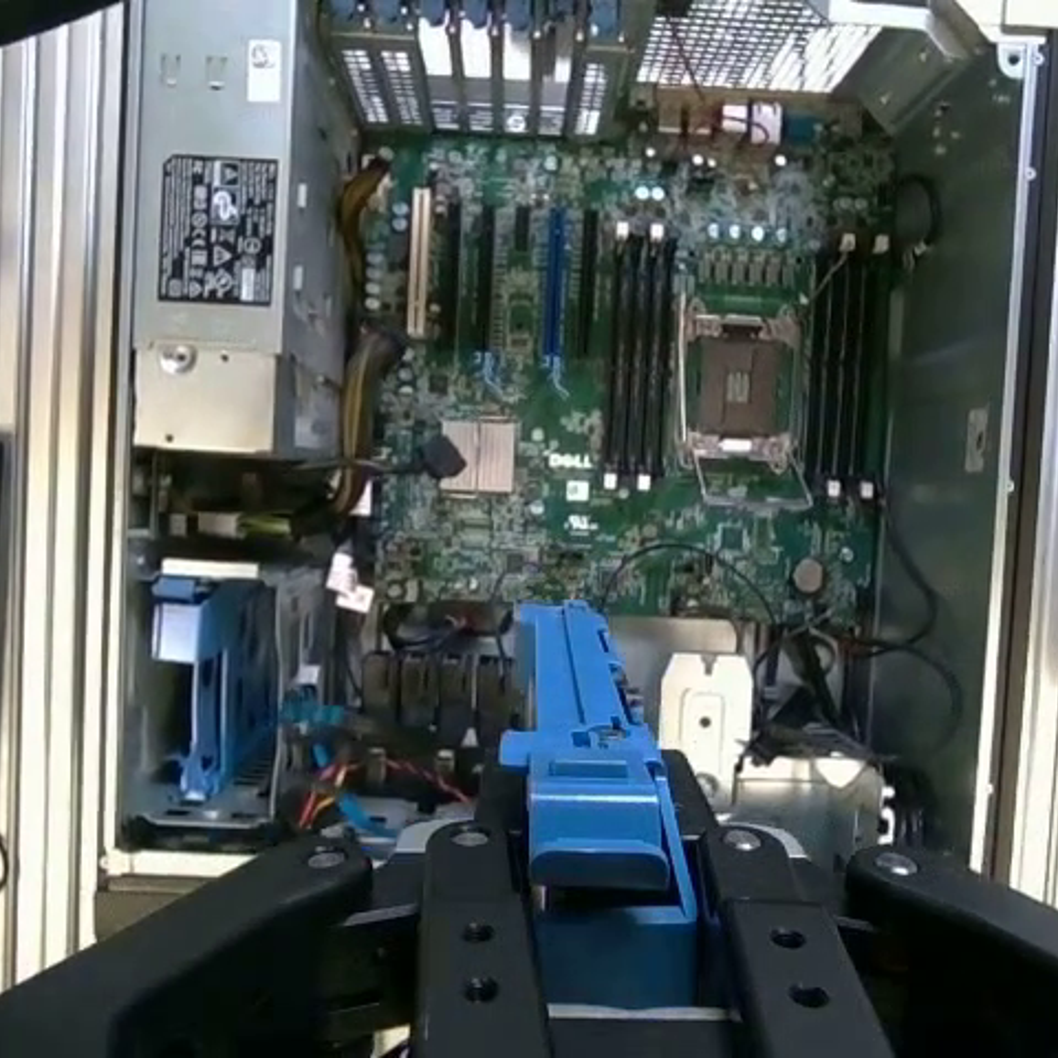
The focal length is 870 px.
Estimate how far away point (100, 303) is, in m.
0.548
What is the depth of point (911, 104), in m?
0.450
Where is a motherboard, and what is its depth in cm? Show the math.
Position in the image: (644, 358)
Endpoints: (613, 610), (632, 141)
Apparent size = √((632 - 613)² + (610 - 141)²) = 469 px
Actual size ≈ 28.8 cm
Depth = focal length × actual size / apparent size = 870 × 28.8 / 469 = 53.4 cm
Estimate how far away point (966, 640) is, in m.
0.417
